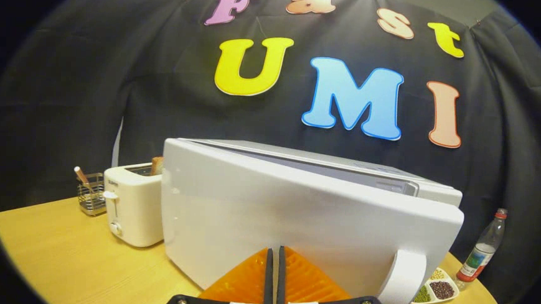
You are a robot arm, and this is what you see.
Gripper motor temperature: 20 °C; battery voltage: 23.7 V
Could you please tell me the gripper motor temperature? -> The gripper motor temperature is 20 °C.
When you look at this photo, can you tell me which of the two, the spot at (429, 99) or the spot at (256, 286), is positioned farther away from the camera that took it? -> spot at (429, 99)
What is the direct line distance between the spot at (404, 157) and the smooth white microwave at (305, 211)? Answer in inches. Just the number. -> 24.4
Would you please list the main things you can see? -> I can see a microwave, a toaster, a small wire basket, a bottle, a container with small items, colorful letters, a black cloth, a wooden table and the gripper.
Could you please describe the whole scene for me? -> A white microwave sits on a light wooden table, with a cream toaster and a small wire basket to its left and a bottle and a container of small items to its right. Behind the table hangs a black cloth decorated with large colorful letters. The orange and black gripper is visible at the bottom of the view.
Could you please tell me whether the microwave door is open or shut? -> Slightly open.
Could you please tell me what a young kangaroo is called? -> A young kangaroo is called a joey.
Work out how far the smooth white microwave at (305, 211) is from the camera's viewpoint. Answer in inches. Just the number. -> 5.1
